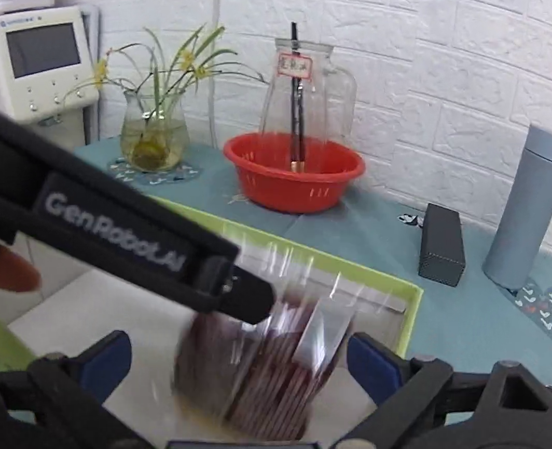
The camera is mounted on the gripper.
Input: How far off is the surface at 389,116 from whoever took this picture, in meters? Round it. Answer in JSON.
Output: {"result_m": 0.53}
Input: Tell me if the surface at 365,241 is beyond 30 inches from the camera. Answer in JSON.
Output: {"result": false}
